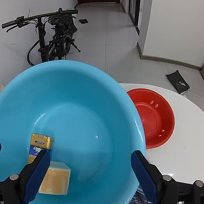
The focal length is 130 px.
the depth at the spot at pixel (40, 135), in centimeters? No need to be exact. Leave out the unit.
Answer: 26
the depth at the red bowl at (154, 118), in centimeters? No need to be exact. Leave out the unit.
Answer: 33
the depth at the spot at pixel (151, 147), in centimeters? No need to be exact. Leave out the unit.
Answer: 26
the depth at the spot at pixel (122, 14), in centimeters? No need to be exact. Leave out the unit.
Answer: 234
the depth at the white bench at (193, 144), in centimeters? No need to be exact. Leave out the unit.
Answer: 29
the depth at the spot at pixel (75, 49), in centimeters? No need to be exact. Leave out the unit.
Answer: 166
